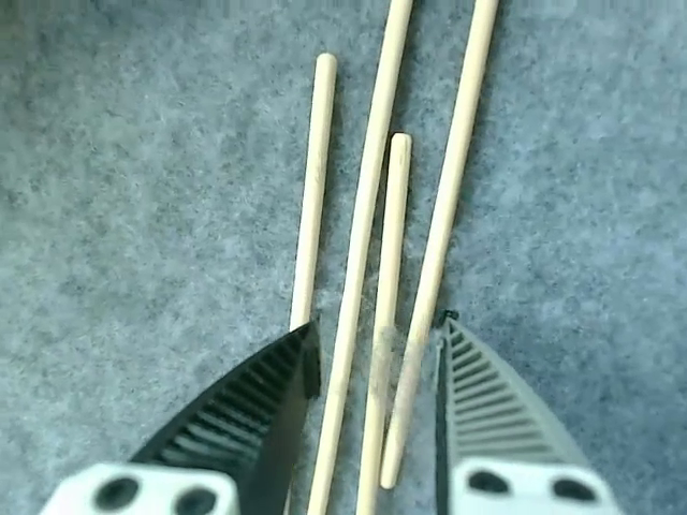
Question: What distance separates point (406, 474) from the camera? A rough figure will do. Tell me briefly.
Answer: About 0.15 m from the camera.

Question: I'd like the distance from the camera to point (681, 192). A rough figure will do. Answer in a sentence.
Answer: I'd say 0.13 m.

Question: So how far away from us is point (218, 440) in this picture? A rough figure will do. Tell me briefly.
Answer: Close to 0.09 m.

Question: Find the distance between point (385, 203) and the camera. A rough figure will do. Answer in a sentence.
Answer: The depth is 0.14 m.

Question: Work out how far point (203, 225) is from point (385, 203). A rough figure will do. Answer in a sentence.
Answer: I get 0.06 m.

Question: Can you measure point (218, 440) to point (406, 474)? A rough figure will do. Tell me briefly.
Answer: About 0.09 m.

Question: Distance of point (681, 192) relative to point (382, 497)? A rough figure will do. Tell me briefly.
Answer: Close to 0.13 m.

